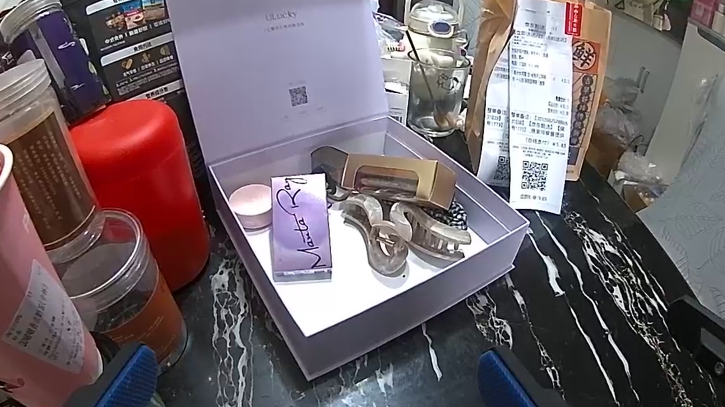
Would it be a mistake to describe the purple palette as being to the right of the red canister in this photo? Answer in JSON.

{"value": "no"}

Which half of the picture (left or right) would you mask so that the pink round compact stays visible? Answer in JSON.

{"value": "right"}

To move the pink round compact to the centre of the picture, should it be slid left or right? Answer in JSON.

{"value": "right"}

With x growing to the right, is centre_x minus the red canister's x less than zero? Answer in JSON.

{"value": "no"}

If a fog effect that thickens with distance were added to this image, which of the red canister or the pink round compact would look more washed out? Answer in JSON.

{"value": "the pink round compact"}

